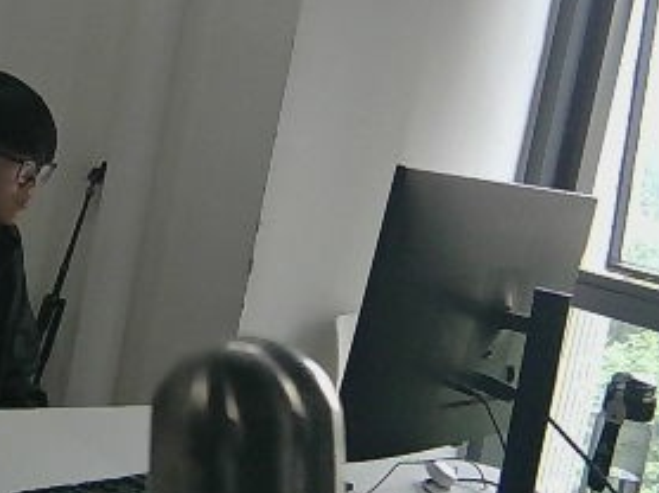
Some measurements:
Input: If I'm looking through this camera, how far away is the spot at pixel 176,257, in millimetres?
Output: Depth: 2747 millimetres.
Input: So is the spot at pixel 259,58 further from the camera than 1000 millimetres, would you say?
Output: yes
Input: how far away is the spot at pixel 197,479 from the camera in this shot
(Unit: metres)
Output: Estimated at 0.112 metres.
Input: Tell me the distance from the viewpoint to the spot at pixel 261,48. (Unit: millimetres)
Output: Somewhere near 2600 millimetres.
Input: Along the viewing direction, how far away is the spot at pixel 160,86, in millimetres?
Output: 2766 millimetres or so.
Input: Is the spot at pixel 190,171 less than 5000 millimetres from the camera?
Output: yes
